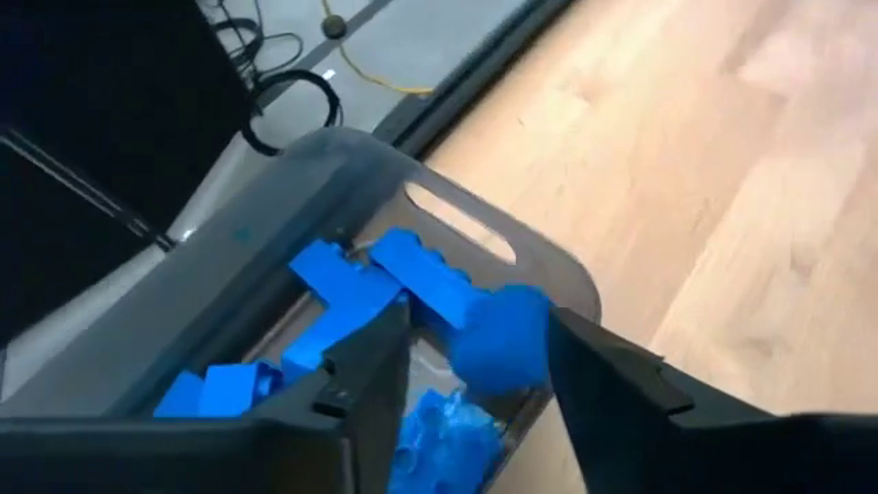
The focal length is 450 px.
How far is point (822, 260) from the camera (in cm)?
21.9
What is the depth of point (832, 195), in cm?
23.5
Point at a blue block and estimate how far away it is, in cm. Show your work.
Position in the image: (239, 383)
Edge pixels: (201, 393), (281, 386)
Size in the image = √((281 − 201)² + (393 − 386)²) = 80 px
True size ≈ 2.8 cm
Depth = focal length × true size / size in the image = 450 × 2.8 / 80 = 15.8 cm
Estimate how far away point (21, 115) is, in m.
0.863
